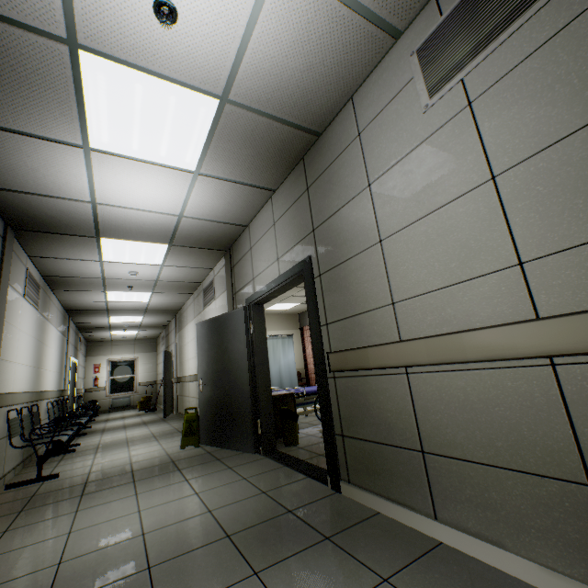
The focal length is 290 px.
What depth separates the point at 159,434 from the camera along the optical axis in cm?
643

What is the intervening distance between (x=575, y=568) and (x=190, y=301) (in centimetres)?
816

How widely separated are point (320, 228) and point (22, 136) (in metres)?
2.74

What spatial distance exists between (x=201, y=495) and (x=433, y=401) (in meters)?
2.38

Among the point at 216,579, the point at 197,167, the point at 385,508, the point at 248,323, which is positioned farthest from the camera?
the point at 248,323

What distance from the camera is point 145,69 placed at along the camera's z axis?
7.01 feet

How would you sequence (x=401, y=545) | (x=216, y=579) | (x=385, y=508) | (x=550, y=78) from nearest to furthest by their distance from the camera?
(x=550, y=78), (x=216, y=579), (x=401, y=545), (x=385, y=508)

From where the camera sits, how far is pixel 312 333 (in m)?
2.95

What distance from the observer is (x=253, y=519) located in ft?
7.41

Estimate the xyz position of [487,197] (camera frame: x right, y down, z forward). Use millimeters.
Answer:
(1046, -524, 1591)

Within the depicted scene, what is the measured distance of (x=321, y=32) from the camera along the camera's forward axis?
2.02 metres

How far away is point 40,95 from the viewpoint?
2.22 metres

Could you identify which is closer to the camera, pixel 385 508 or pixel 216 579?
pixel 216 579

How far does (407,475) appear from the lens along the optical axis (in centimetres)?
198

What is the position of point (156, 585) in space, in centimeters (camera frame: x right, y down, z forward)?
(-77, 163, 165)

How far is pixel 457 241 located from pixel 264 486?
9.09 feet

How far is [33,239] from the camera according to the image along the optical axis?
167 inches

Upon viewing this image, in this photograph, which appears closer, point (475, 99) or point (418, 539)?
point (475, 99)

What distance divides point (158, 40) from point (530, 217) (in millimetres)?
2489

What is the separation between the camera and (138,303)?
8.26 meters

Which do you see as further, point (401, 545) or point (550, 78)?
point (401, 545)

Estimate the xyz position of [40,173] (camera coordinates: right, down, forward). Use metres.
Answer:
(-2.58, -1.23, 3.00)

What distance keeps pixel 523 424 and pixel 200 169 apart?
135 inches
